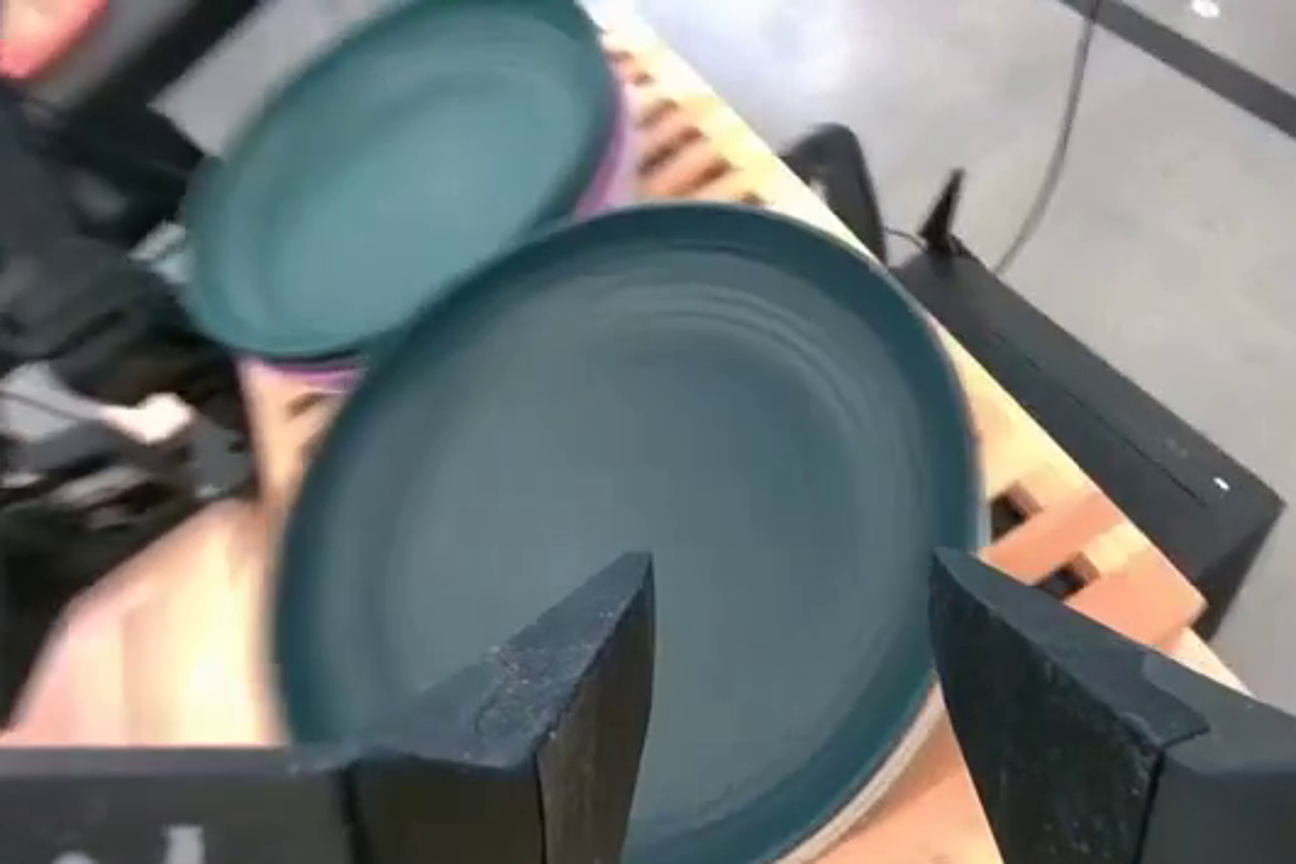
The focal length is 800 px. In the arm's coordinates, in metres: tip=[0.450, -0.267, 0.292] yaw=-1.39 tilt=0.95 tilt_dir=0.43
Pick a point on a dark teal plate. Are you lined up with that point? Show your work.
Dark teal plate: at (669, 391)
Going straight down, the gripper lands at: (895, 716)
Gap right in the picture ~ -0.059 m
Gap up in the picture ~ 0.102 m
Picture right, in the arm's axes = (cos(yaw), sin(yaw)) = (cos(-1.39), sin(-1.39)) = (0.180, -0.984)
Picture up, in the arm's axes = (-sin(yaw), cos(yaw)) = (0.984, 0.180)
Move = gap right * picture right + gap up * picture up = -0.059 * (0.180, -0.984) + 0.102 * (0.984, 0.180) = (0.090, 0.076) m
Goal = tip + move = (0.450, -0.267) + (0.090, 0.076) = (0.540, -0.191) m
Distance to move = sqrt(0.090**2 + 0.076**2) = 0.118 m
Lined up (within 0.02 m)? 0.118 >= 0.02, so no
